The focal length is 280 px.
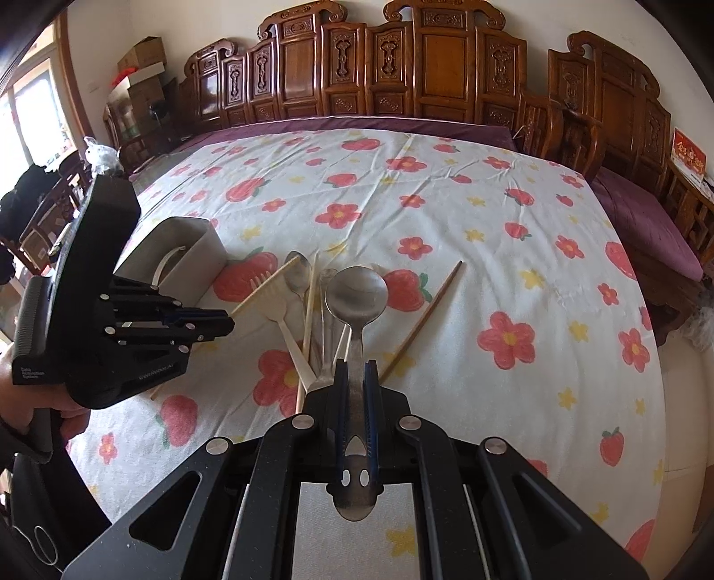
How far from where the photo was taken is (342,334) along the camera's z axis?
0.715 feet

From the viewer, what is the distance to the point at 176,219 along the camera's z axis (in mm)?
298

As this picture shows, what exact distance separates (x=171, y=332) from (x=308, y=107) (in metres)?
1.374

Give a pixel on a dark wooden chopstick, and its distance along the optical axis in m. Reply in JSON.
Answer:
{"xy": [424, 316], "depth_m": 0.228}

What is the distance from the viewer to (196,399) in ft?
0.651

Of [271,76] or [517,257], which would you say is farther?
[271,76]

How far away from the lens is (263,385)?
20.5 cm

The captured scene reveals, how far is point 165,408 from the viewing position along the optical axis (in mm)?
193

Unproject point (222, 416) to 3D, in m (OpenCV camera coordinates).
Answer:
(-0.107, 0.093, 0.189)

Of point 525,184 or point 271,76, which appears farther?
point 271,76

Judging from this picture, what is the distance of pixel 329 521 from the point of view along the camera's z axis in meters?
0.138

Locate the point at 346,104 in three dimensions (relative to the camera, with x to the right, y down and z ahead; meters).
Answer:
(-0.040, -0.917, 1.043)

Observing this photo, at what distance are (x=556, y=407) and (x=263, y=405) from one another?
233mm

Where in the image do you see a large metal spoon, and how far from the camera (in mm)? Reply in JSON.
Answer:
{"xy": [355, 292], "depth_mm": 173}

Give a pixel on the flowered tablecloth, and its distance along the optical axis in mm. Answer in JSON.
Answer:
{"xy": [490, 232], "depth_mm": 292}

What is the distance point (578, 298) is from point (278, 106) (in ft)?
5.004

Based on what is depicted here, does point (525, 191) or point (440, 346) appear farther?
point (525, 191)

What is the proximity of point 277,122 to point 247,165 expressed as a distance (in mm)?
897

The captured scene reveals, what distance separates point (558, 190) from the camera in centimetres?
35.4

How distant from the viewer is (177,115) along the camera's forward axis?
130.9 centimetres
